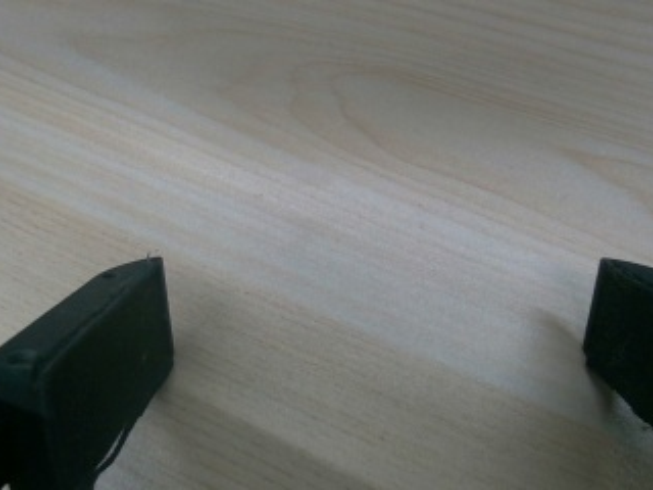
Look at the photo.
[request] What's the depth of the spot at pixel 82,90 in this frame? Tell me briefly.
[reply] The spot at pixel 82,90 has a depth from the camera of 13.7 cm.
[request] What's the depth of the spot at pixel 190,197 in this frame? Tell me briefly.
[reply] The spot at pixel 190,197 has a depth from the camera of 11.8 cm.
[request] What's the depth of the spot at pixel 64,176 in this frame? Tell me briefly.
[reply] The spot at pixel 64,176 has a depth from the camera of 12.2 cm.
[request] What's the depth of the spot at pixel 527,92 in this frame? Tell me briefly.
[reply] The spot at pixel 527,92 has a depth from the camera of 13.3 cm.
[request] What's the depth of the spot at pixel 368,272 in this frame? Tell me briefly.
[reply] The spot at pixel 368,272 has a depth from the camera of 10.7 cm.
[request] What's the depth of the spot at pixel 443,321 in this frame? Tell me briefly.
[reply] The spot at pixel 443,321 has a depth from the camera of 10.1 cm.
